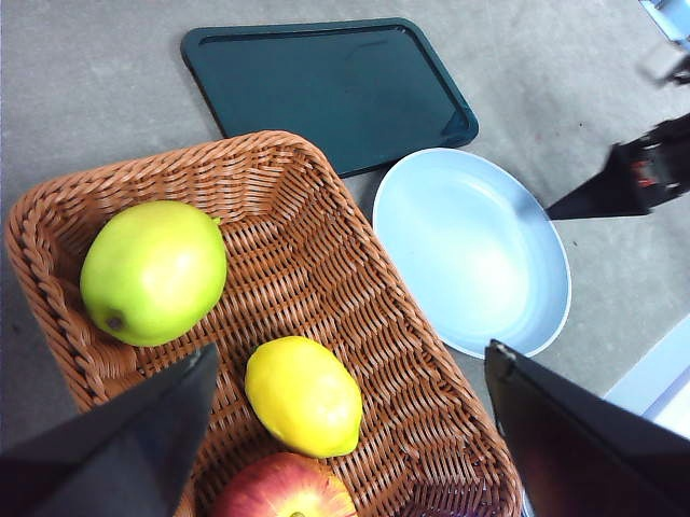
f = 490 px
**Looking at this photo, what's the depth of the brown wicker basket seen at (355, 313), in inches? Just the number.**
14

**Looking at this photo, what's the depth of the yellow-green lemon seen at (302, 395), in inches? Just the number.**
10

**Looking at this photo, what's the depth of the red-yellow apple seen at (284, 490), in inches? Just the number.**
10

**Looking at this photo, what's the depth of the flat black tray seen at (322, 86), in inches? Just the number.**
18

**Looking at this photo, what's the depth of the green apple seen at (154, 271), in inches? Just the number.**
10

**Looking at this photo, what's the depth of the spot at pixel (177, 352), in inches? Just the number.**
12

